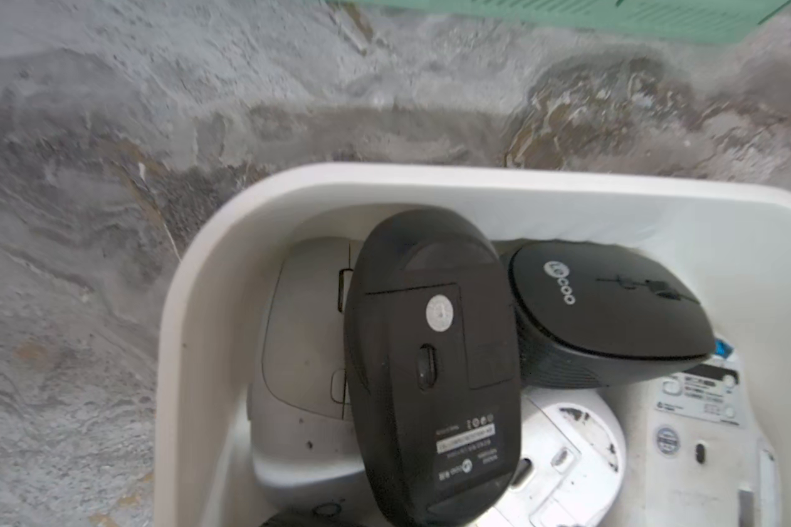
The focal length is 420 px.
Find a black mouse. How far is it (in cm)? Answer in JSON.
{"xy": [429, 314], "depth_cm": 12.5}
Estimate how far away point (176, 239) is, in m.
0.177
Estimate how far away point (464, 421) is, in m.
0.129
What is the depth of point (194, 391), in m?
0.123
